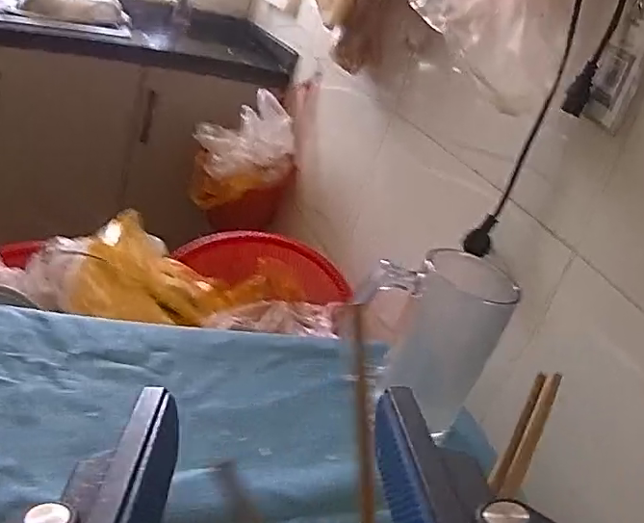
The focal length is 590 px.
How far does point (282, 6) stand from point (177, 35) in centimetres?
28.1

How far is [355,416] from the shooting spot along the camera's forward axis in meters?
0.488

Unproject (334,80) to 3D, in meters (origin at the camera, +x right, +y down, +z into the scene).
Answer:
(0.028, -0.359, 1.142)

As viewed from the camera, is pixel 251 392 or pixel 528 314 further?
pixel 528 314

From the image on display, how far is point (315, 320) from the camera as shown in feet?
2.687

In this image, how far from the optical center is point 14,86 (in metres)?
1.153

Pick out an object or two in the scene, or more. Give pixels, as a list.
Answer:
- chopsticks (366,505)

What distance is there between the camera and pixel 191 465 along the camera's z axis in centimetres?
38.3

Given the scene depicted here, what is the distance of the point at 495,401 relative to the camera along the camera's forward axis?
663 mm

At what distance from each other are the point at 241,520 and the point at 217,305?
527mm

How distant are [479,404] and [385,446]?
2.043 ft

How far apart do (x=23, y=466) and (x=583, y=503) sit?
0.506 m

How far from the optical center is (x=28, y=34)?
111.1 centimetres

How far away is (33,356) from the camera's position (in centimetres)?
41.6

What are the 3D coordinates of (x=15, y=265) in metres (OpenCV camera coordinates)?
(-0.450, 0.007, 0.792)

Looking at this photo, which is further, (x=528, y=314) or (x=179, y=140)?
(x=179, y=140)

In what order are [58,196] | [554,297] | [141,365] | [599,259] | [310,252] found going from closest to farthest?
[141,365] < [599,259] < [554,297] < [310,252] < [58,196]

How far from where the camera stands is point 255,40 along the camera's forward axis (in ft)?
5.239
